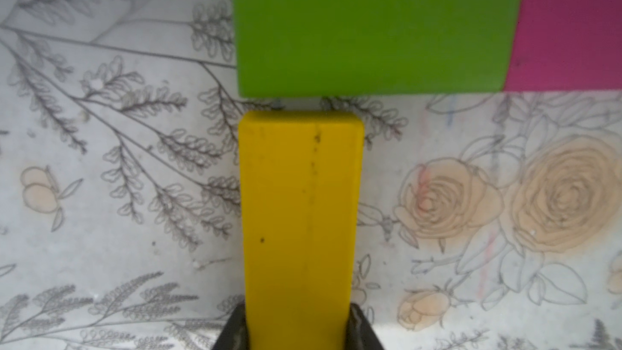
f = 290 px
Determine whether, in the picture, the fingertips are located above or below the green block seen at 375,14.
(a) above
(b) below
(b) below

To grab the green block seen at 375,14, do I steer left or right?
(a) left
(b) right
(b) right

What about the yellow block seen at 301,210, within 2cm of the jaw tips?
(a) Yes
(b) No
(b) No

